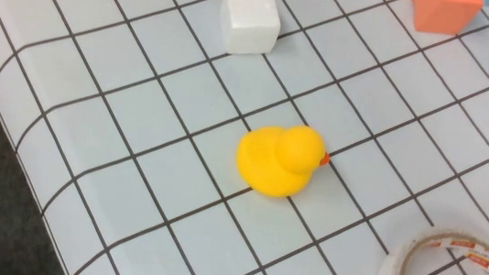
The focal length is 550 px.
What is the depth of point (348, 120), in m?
0.398
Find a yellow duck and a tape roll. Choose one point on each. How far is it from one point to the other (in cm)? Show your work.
Yellow duck: pixel (278, 161), depth ~ 34.9 cm
Tape roll: pixel (416, 254), depth ~ 35.8 cm
Gap in the image plane ~ 10.7 cm
Depth gap = 35.8 - 34.9 = 0.9 cm
Straight-line distance = sqrt(gap in the image plane**2 + depth gap**2) = sqrt(10.7**2 + 0.9**2) = 10.7 cm
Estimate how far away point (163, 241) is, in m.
0.344
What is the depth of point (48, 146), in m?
0.365
